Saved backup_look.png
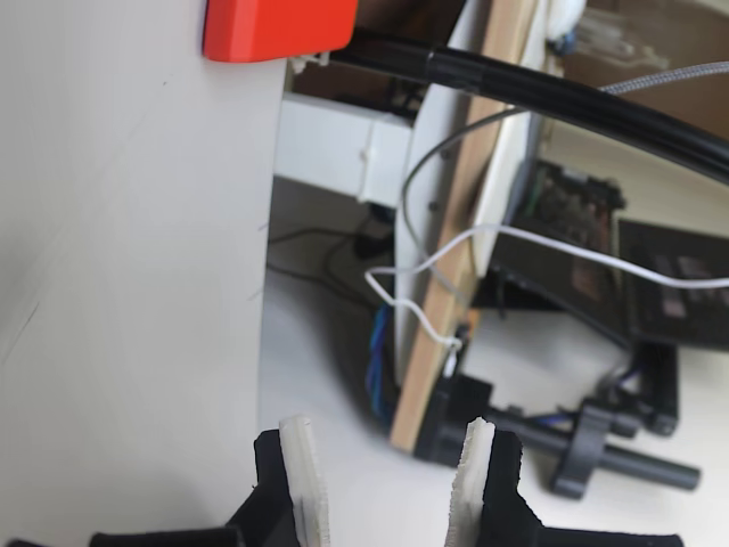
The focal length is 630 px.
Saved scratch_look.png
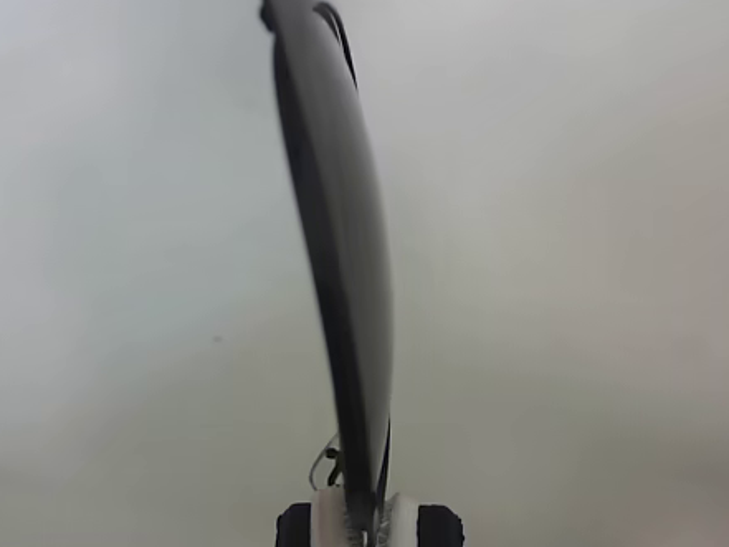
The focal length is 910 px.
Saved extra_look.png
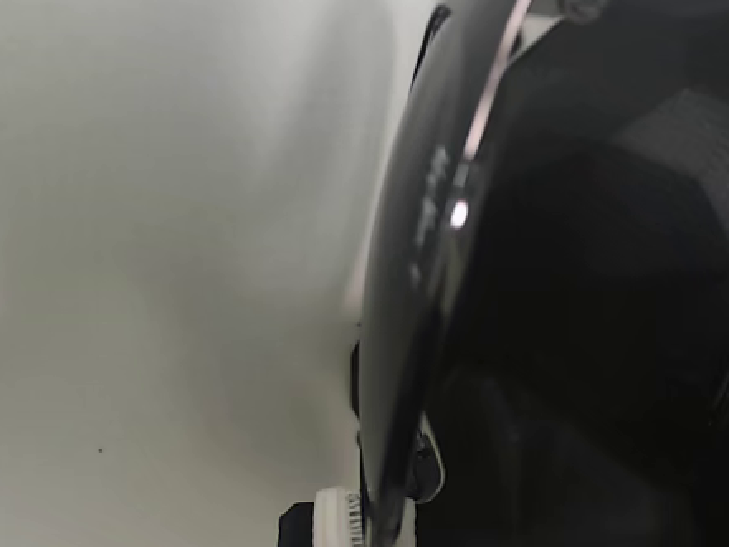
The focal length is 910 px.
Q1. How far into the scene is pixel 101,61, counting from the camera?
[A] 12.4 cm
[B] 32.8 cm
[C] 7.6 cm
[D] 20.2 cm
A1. A

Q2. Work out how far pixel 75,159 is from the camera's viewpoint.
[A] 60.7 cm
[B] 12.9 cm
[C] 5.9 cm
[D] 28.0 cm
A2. B

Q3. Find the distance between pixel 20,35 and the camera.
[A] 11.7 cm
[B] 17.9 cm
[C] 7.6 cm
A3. A

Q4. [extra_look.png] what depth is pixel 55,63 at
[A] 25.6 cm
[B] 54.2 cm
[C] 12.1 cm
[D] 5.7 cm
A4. C

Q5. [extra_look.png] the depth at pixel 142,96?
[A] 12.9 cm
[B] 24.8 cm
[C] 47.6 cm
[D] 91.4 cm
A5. A

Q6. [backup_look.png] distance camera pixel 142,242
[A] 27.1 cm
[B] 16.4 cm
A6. A

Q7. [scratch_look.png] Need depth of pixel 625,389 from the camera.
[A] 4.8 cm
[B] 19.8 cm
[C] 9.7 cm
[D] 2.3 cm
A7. B

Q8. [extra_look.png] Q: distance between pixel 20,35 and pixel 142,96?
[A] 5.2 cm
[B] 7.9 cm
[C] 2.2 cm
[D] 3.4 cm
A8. C

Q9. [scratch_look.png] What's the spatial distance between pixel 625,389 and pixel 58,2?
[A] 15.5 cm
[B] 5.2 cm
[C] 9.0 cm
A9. A

